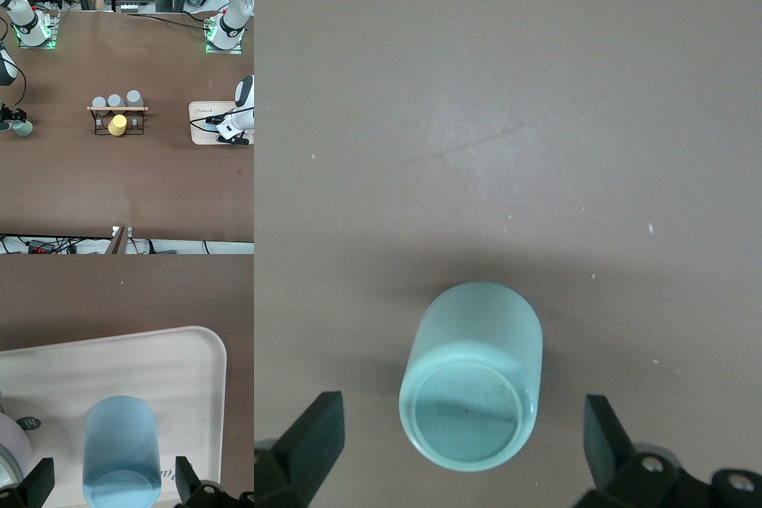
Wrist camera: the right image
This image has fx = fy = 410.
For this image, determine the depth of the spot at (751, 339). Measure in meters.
Around 0.242 meters
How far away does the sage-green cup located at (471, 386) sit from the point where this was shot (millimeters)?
Around 160 millimeters
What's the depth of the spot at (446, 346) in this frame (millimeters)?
Around 162 millimeters
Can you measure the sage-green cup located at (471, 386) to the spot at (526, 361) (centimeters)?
Around 2.6 centimeters
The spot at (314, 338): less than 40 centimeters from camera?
Yep
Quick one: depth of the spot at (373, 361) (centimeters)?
Around 24.3 centimeters
